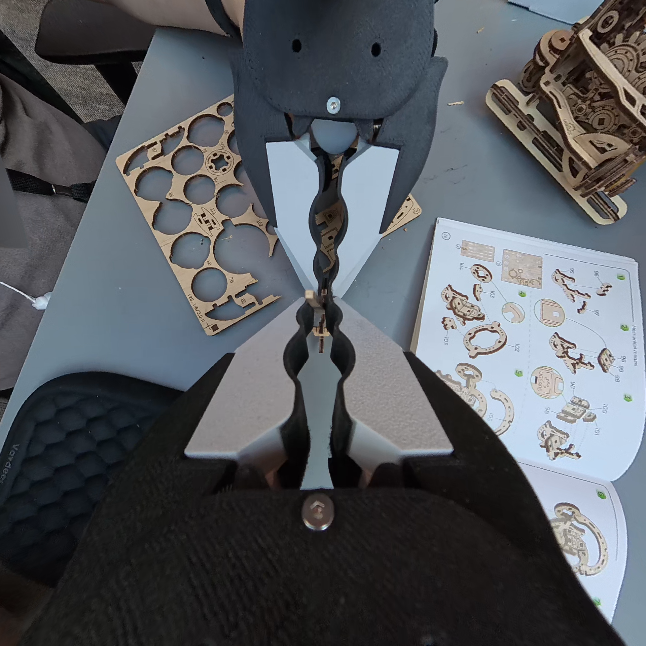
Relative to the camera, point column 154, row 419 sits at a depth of 17.4 cm.
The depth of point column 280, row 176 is 13.5 cm.
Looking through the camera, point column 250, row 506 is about 5.1 cm away.
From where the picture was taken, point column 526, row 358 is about 17.4 cm away.
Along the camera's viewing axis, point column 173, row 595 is 4.1 cm out.
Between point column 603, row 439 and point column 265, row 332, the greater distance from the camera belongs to point column 603, row 439.
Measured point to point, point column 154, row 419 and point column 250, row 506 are 15.7 cm apart.
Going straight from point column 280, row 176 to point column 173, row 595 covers 14.8 cm.
